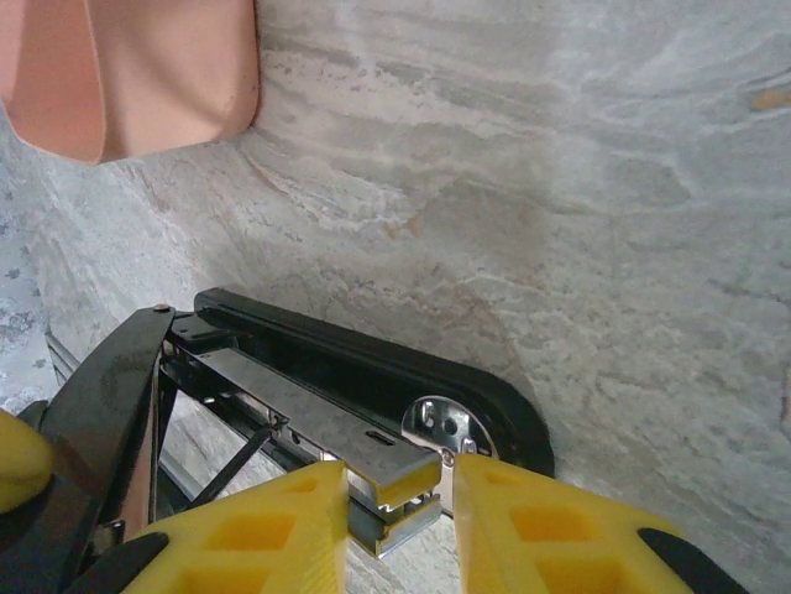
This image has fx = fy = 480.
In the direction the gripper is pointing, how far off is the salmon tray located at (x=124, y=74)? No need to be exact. 5 cm
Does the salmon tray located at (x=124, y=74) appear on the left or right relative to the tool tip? left
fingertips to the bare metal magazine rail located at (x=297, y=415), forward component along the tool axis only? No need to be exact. 2 cm
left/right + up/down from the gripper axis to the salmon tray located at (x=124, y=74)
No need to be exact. left: 6 cm, up: 7 cm
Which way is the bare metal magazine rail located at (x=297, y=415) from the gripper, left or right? left
